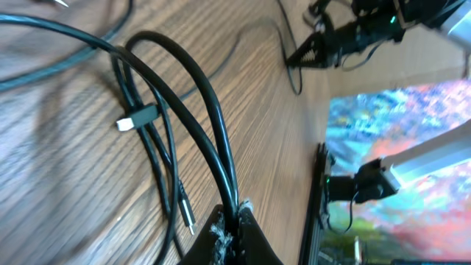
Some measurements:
Sideways move to line up with the small plug near [184, 202], please. I need it in inches. Just the number. Positive means right. -1.6
Along the gripper's axis, how far is the small plug near [184, 202] ahead of the jaws in inches? Just the number. 3.0
